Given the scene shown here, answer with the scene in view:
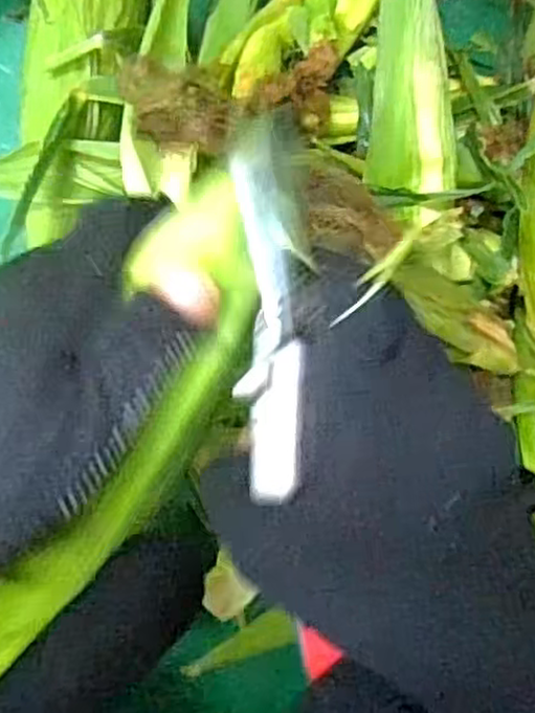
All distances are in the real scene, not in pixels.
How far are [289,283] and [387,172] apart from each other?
18.5cm

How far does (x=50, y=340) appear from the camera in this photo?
21.0cm

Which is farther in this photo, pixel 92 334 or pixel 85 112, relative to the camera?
pixel 85 112

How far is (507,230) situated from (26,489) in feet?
1.012

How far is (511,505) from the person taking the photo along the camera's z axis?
0.231m

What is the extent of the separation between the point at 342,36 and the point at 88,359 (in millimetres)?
330

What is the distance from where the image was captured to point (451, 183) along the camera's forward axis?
0.379 metres

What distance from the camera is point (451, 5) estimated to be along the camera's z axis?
0.489 meters

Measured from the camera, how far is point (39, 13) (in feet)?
1.354

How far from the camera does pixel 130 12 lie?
41.8 cm

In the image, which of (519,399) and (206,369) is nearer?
(206,369)

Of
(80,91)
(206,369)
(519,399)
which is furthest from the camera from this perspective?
(519,399)

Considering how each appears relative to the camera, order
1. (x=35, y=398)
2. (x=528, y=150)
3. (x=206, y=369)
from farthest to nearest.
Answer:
(x=528, y=150)
(x=206, y=369)
(x=35, y=398)

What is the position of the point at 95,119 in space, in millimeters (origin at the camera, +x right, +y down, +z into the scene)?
(-99, -136, 418)

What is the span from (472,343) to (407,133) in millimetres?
117

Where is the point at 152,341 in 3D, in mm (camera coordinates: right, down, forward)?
(-33, -4, 211)

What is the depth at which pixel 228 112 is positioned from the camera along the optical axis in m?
0.347

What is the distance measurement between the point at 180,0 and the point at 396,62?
0.145 m

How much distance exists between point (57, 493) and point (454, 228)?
9.47 inches

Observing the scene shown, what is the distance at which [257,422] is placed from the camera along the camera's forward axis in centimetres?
22.4

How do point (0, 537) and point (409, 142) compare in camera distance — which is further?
point (409, 142)

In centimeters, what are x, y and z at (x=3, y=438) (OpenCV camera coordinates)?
(-7.0, 2.2, 20.2)

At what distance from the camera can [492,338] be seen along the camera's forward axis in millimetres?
403
